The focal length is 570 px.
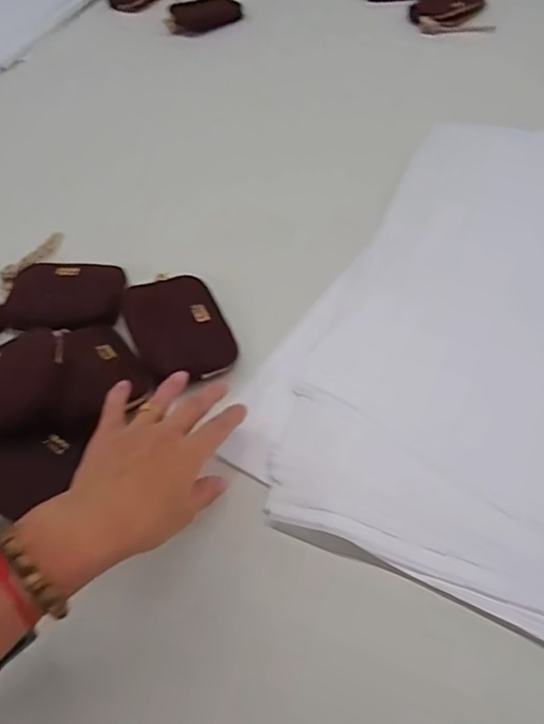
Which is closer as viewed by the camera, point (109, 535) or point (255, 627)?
point (109, 535)

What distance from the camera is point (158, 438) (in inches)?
14.46

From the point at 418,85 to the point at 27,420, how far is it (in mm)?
688

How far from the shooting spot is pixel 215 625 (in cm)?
38.9

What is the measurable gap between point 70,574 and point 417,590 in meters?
0.22

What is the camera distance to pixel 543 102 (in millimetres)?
744

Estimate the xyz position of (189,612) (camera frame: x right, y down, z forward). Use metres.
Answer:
(-0.057, 0.174, 0.392)

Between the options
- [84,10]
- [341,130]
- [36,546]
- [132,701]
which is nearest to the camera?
[36,546]

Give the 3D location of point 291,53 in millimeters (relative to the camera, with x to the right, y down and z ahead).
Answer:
(28, -458, 874)

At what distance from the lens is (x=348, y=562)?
390mm

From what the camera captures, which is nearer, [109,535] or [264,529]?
[109,535]

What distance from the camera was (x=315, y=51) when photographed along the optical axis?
871 mm

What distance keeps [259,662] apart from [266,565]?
0.203 ft

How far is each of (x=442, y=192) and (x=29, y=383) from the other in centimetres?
43.7

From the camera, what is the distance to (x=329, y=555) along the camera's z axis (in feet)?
1.29

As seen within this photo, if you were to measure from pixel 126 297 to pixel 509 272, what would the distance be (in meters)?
0.37

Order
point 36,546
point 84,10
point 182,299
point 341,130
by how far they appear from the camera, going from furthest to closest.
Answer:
point 84,10 > point 341,130 > point 182,299 > point 36,546

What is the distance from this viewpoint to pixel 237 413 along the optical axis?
426mm

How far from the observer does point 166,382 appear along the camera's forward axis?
16.87 inches

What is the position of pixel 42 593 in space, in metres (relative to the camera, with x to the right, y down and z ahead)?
(-0.115, 0.116, 0.283)

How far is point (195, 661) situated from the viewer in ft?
1.24

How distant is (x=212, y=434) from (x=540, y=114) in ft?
2.05

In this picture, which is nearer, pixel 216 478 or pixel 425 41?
pixel 216 478
